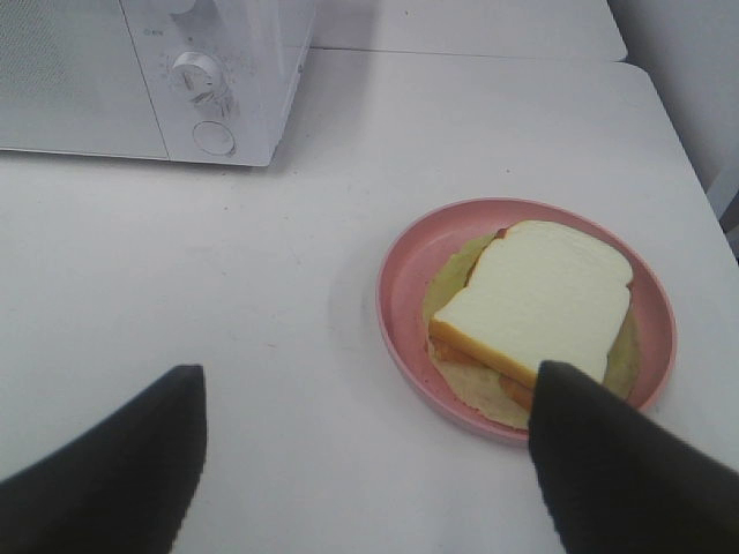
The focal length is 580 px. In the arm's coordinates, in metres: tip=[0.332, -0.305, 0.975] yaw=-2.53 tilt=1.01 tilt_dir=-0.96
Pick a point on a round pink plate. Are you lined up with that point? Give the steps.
Round pink plate: pixel (404, 283)
Going straight down, the gripper lands: below the picture
Offset right in the picture ≈ 0.037 m
Offset up in the picture ≈ 0.202 m
Picture right, in the arm's axes = (cos(yaw), sin(yaw)) = (cos(-2.53), sin(-2.53)) = (-0.819, -0.574)
Picture up, in the arm's axes = (-sin(yaw), cos(yaw)) = (0.574, -0.819)
Move = offset right × picture right + offset up × picture up = 0.037 × (-0.819, -0.574) + 0.202 × (0.574, -0.819) = (0.086, -0.187) m
Goal = tip + move = (0.332, -0.305) + (0.086, -0.187) = (0.418, -0.492) m
Distance to move = √(0.086² + (-0.187)²) = 0.206 m
Lined up (within 0.02 m)? 0.206 ≥ 0.02, so no
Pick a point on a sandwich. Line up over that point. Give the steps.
Sandwich: pixel (537, 300)
Going straight down, the gripper lands: below the picture
Offset right in the picture ≈ 0.120 m
Offset up in the picture ≈ 0.159 m
Picture right, in the arm's axes = (cos(yaw), sin(yaw)) = (cos(-2.53), sin(-2.53)) = (-0.819, -0.574)
Picture up, in the arm's axes = (-sin(yaw), cos(yaw)) = (0.574, -0.819)
Move = offset right × picture right + offset up × picture up = 0.120 × (-0.819, -0.574) + 0.159 × (0.574, -0.819) = (-0.007, -0.199) m
Goal = tip + move = (0.332, -0.305) + (-0.007, -0.199) = (0.325, -0.504) m
Distance to move = √((-0.007)² + (-0.199)²) = 0.199 m
Lined up before the move (within 0.02 m)? 0.199 ≥ 0.02, so no
